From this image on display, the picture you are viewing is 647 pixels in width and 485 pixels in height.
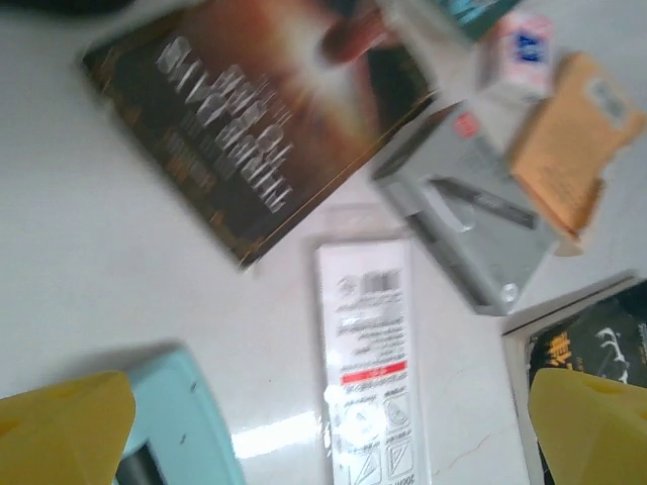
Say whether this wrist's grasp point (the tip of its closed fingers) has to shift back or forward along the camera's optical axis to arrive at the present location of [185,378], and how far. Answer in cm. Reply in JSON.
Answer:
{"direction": "forward", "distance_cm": 13.0}

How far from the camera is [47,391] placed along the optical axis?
8.1 cm

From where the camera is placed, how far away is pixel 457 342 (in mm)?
322

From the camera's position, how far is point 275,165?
0.254 meters

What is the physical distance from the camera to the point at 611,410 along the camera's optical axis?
0.227ft

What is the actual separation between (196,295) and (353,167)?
13.6 centimetres

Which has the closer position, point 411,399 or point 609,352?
point 411,399

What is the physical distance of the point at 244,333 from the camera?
0.250 metres

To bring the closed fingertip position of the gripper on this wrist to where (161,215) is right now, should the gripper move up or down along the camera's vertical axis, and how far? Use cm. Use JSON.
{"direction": "up", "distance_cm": 4.9}

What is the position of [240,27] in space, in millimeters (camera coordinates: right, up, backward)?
(-51, 129, -240)

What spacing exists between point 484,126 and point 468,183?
87 millimetres

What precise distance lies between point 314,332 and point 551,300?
0.243m

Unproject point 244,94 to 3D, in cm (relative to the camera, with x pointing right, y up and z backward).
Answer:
(-4.9, 9.0, -24.3)

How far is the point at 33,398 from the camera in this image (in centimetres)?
7.7

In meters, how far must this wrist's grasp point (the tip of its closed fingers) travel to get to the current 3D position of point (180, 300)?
0.166

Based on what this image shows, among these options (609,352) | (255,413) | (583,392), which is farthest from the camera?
(609,352)

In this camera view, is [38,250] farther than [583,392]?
Yes

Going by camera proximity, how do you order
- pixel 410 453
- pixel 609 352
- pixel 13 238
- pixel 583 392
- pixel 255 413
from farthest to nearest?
pixel 609 352, pixel 410 453, pixel 255 413, pixel 13 238, pixel 583 392

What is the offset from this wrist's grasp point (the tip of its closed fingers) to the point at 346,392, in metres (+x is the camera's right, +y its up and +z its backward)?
(0.013, -0.069, -0.178)

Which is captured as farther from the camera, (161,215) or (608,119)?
(608,119)

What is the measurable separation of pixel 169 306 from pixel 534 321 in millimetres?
311

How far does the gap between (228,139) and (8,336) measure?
0.156 metres

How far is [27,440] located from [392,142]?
0.281 m

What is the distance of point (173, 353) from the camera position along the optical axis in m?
0.225

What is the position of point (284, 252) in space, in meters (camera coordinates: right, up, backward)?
(-0.026, -0.008, -0.263)

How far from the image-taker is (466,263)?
11.52 inches

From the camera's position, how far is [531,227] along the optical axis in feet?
1.041
